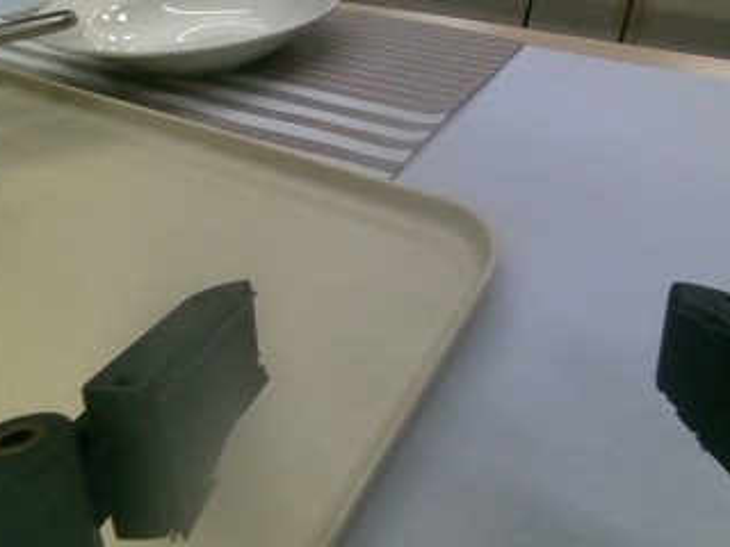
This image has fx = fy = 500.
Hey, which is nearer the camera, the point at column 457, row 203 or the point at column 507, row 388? The point at column 507, row 388
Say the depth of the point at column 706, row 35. 1.088 metres
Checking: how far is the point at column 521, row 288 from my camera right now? 0.184 metres
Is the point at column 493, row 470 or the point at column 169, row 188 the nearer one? The point at column 493, row 470
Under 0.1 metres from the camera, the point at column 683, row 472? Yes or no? No
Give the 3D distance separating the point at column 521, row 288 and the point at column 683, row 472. 0.079 metres
